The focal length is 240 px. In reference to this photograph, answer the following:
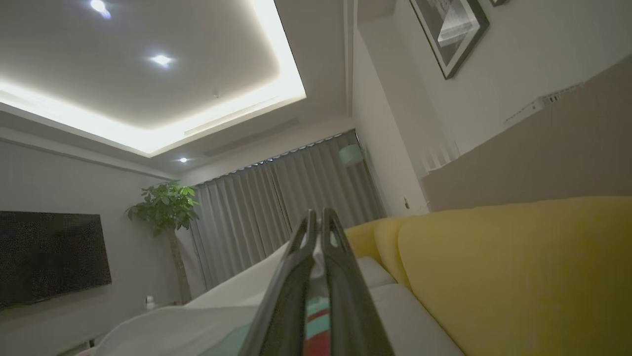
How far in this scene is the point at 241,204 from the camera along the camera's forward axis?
379.7 centimetres

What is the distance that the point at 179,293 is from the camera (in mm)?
3090

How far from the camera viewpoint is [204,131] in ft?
9.994

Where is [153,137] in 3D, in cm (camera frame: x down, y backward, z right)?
(-75.9, -302.5, -205.3)

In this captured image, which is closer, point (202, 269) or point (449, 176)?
point (449, 176)

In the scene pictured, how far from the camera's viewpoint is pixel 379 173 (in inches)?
114.02

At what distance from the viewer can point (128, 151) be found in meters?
2.834

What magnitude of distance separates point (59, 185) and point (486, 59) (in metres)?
3.389

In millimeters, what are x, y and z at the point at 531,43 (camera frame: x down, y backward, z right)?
(-529, -795, 736)

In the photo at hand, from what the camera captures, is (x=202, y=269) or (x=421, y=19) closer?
(x=421, y=19)

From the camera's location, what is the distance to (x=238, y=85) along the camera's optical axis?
259.7 cm

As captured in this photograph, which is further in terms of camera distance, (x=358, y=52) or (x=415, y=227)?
(x=358, y=52)

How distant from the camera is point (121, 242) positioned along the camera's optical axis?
102.39 inches

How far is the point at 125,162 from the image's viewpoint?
2.996 meters

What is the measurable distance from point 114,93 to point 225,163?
1.777 metres

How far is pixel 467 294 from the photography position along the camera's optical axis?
576mm

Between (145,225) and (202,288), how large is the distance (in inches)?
47.82

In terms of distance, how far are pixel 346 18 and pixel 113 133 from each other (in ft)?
8.850

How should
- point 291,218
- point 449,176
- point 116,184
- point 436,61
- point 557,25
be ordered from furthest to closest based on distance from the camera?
point 291,218, point 116,184, point 436,61, point 449,176, point 557,25

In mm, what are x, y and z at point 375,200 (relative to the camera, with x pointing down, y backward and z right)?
(35, -3506, 847)

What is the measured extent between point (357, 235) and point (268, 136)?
207.7 centimetres

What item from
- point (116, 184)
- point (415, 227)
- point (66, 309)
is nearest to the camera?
point (415, 227)

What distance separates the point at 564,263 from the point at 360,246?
230.6cm
